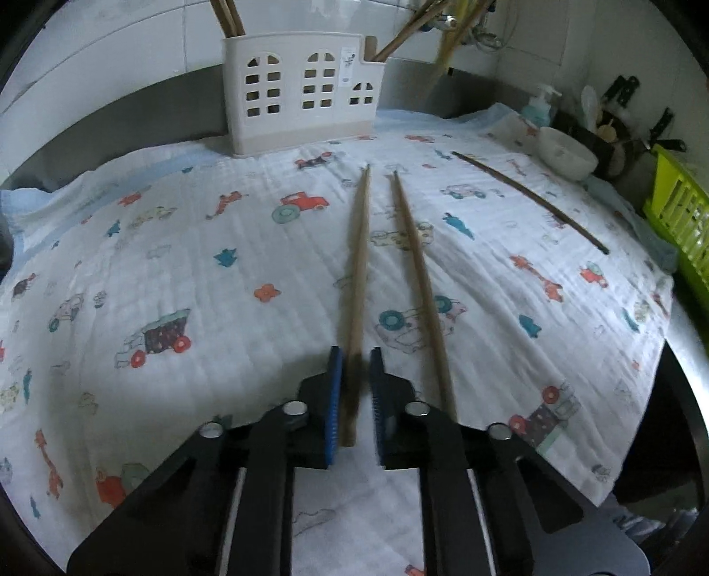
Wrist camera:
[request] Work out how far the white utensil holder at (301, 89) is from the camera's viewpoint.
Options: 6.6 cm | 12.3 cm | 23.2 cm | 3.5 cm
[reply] 23.2 cm
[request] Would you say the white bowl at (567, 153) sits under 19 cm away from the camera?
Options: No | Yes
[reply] No
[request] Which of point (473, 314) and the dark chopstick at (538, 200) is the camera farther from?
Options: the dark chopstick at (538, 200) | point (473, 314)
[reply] the dark chopstick at (538, 200)
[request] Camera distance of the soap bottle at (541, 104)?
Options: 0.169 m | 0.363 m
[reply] 0.363 m
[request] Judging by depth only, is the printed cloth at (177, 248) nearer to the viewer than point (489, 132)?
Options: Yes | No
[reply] Yes
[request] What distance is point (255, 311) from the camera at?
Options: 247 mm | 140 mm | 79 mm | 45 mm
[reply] 140 mm
